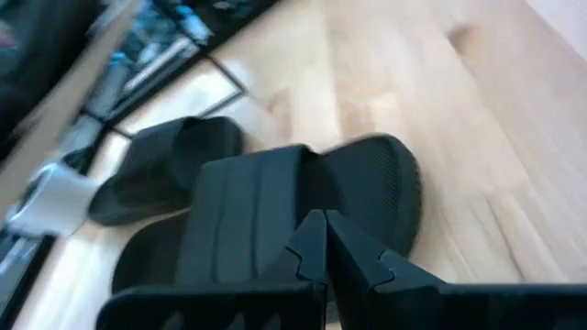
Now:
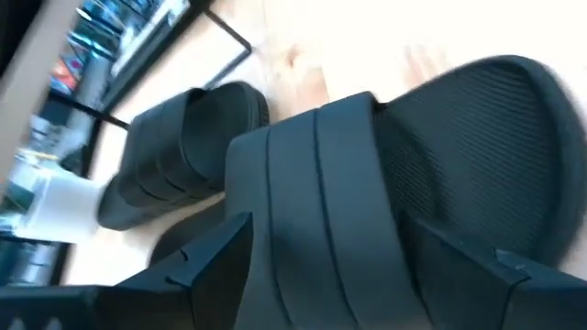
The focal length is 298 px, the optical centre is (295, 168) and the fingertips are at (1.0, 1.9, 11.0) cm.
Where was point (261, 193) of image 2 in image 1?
[215, 209]
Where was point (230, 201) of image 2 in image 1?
[193, 212]
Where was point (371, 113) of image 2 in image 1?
[298, 162]
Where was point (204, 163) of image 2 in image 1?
[186, 178]
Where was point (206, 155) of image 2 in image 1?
[189, 171]
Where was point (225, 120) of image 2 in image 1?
[207, 146]
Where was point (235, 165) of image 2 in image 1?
[202, 184]
